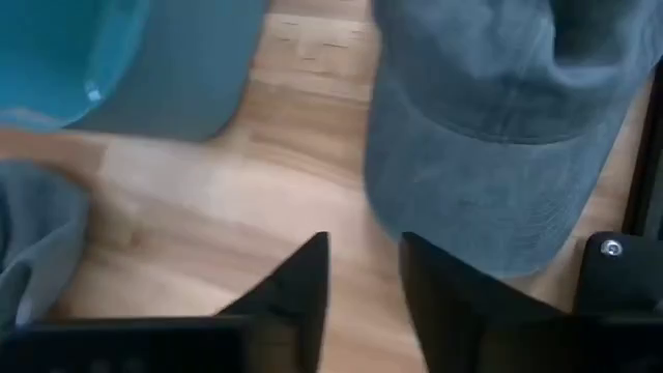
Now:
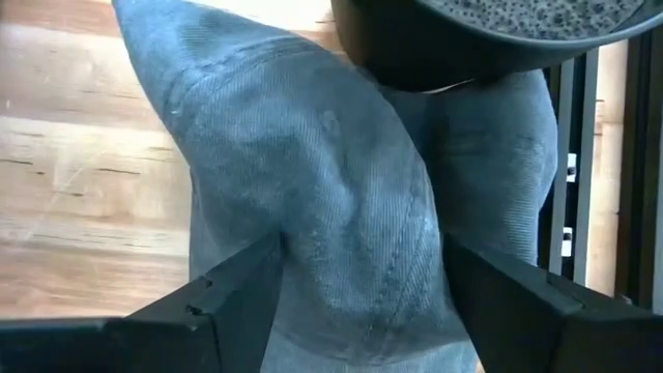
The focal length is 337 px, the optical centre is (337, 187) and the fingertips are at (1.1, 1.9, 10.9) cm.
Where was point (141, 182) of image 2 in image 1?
[346, 52]
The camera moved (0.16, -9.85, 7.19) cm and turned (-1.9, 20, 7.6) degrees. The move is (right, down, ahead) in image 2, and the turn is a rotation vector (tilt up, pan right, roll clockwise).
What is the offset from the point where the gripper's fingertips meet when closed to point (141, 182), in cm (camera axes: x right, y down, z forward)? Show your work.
Match in image 1: (346, 52)
Lens distortion: small
Without the rotation = (346, 52) rotated by (1.9, -20, -7.6) degrees = (203, 38)
Disparity in y = 38 - 182 = -144 px
Pixels from centre = 38 - 187 = -149 px
Depth = (focal length * move down - pixels from centre * move ahead) / disparity = (337 * (-9.85) - (-149) * 7.19) / (-144) = (-3319.45 - (-1071.31)) / (-144) = -2248.14 / (-144) = 15.6 cm
Right of the camera = (x - centre x) * depth / focal length = (141 - 337) * 15.6 / 337 = -9.1 cm
Down from the camera = (y - centre y) * depth / focal length = (182 - 187) * 15.6 / 337 = -0.2 cm
From the fingertips = (right, down, depth) - fingertips = (-9.1, -0.2, 15.6) - (1.1, 1.9, 10.9) = (-10.2, -2.1, 4.7) cm
Between the fingers? no
